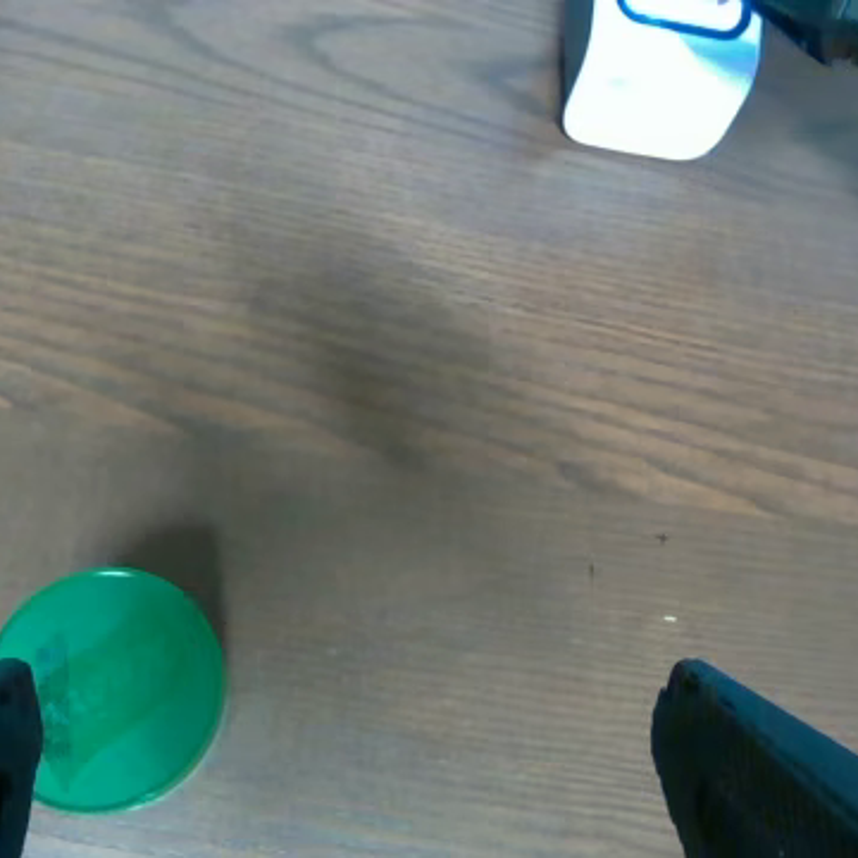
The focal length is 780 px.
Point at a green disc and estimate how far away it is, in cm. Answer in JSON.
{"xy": [110, 635], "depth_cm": 21.0}
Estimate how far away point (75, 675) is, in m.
0.203
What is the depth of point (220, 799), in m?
0.276
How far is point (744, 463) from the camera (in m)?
0.361
